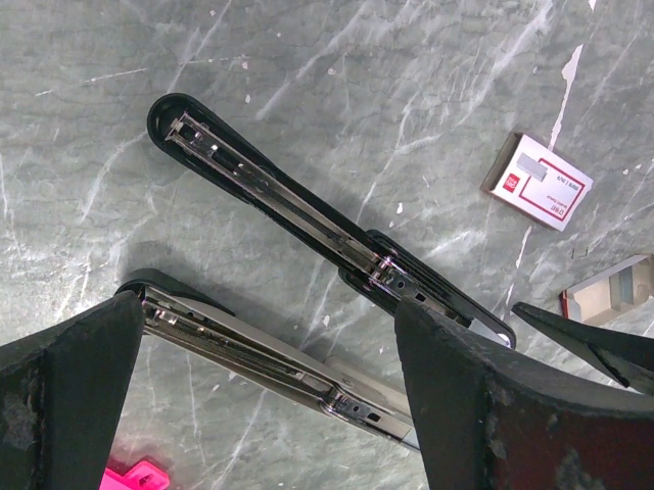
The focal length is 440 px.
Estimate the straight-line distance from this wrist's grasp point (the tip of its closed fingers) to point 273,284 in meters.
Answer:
0.112

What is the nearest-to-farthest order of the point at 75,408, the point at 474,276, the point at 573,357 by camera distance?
the point at 75,408, the point at 474,276, the point at 573,357

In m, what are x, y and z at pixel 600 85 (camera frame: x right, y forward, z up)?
(0.172, 0.294, 0.101)

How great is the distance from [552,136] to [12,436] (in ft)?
1.033

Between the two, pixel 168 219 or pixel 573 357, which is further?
pixel 573 357

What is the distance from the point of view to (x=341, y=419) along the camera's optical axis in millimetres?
271

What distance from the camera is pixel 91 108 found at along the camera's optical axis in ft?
0.650

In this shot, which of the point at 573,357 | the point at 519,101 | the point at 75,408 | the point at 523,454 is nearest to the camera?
the point at 523,454

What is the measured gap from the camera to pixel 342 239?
23.6 centimetres

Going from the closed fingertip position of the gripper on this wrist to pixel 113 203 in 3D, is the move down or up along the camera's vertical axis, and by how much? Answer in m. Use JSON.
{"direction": "up", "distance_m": 0.039}

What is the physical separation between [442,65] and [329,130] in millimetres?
75

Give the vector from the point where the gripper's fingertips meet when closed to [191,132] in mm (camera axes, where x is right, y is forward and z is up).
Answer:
(-41, 47, 69)

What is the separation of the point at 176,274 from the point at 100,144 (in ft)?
0.254

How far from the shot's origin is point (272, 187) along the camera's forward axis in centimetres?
21.3

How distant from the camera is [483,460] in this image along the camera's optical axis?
3.35 inches

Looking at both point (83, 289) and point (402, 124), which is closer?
point (83, 289)

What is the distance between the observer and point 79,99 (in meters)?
0.195

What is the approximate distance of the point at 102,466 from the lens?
11.3 centimetres

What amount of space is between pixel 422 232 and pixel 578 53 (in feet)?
0.468

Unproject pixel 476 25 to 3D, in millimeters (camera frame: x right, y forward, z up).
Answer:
(82, 253, 122)

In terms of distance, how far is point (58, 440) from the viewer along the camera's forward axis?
89 mm

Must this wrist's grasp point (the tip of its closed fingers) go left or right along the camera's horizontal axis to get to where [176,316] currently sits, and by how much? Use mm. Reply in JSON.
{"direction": "left", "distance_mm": 56}

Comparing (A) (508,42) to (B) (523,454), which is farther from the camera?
(A) (508,42)

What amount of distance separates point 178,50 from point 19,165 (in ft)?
0.305

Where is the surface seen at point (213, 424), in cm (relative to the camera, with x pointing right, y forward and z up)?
(-7.3, 27.5, -11.5)

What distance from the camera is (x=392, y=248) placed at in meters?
0.258

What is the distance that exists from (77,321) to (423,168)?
0.214 meters
